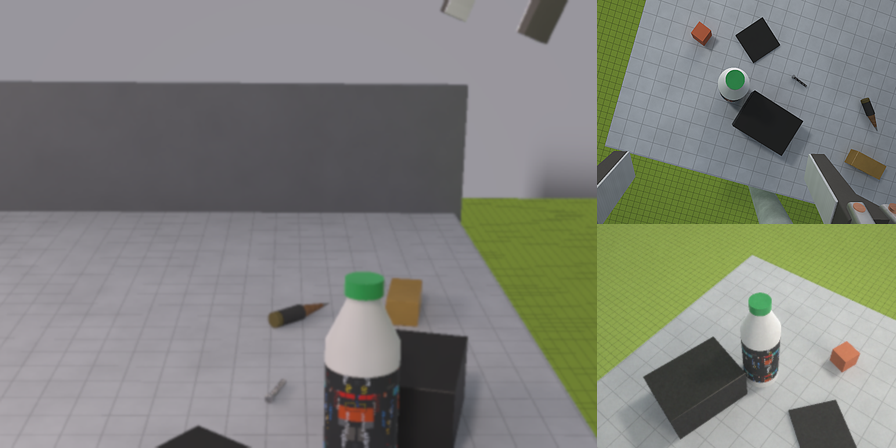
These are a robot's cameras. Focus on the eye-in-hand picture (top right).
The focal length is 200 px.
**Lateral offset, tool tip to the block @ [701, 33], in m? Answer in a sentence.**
The lateral shift required before the jaws line up with the block @ [701, 33] is 0.068 m to the left.

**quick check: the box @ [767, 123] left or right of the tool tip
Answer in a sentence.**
The box @ [767, 123] lies to the gripper's right.

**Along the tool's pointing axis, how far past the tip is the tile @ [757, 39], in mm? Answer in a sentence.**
Projected onto the approach axis, the distance from the fingertips to the tile @ [757, 39] comes to 402 mm.

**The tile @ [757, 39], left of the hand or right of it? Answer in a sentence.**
The tile @ [757, 39] is positioned to the gripper's right.

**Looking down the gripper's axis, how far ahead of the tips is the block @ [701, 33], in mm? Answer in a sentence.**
In the gripper's forward direction, the gap from the tips to the block @ [701, 33] measures 371 mm.

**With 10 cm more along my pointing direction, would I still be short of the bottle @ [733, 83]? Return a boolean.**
True

